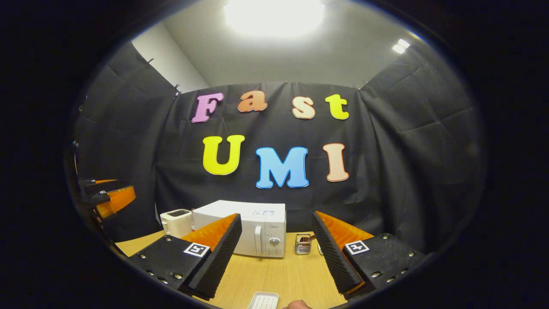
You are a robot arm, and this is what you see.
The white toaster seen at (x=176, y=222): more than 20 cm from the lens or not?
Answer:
yes
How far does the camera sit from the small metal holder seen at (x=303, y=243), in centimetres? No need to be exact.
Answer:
48 cm
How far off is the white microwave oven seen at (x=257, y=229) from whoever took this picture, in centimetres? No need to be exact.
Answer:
45 cm
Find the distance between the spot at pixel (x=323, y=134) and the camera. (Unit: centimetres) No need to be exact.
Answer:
93 cm
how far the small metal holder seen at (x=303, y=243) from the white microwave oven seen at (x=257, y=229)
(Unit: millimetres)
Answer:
226 mm
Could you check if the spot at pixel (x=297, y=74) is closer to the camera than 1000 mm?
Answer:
no
